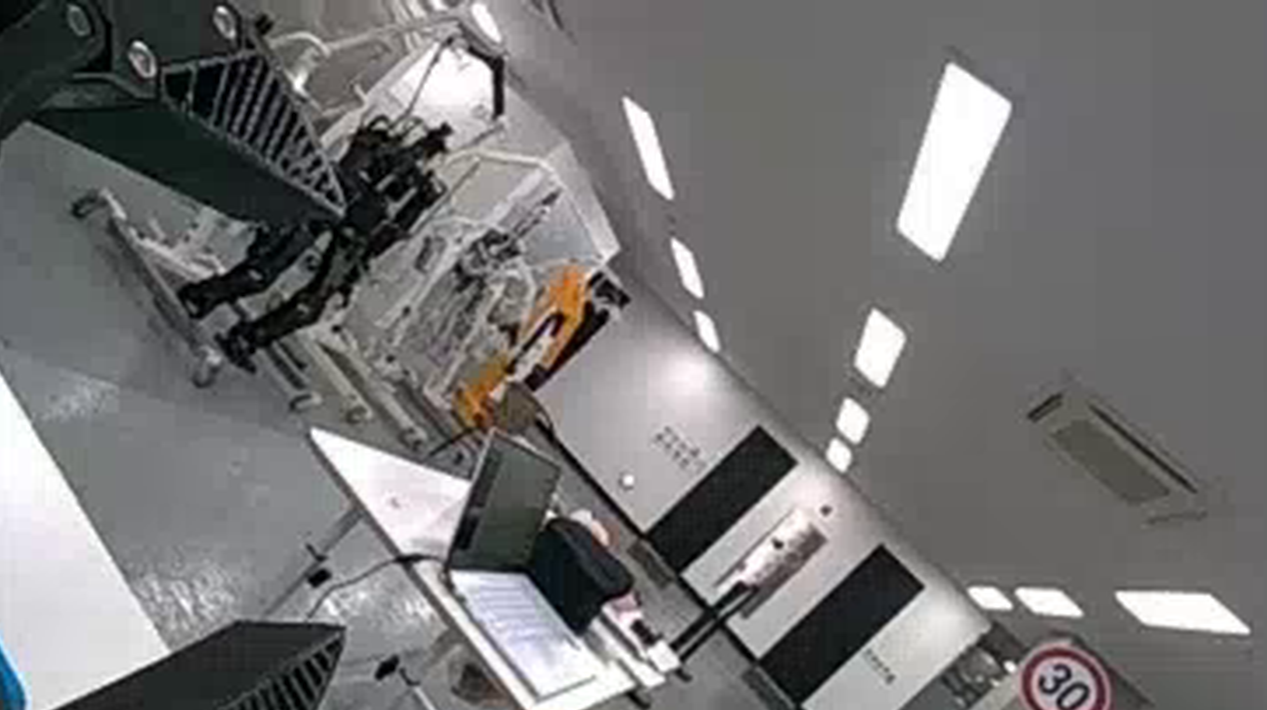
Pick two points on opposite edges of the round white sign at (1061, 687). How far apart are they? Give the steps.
True size: about 46.9 cm
Endpoints: (1023, 687), (1111, 687)
Size in the image = 1111 - 1023 = 88 px
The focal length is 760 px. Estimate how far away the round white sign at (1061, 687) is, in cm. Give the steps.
Depth = focal length * true size / size in the image = 760 * 46.9 / 88 = 405.0 cm
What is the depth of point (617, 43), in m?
4.94
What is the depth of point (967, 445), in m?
5.41
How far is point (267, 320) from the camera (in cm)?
333.3
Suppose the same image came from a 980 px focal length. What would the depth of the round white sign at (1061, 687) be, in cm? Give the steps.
Depth = focal length * true size / size in the image = 980 * 46.9 / 88 = 522.3 cm
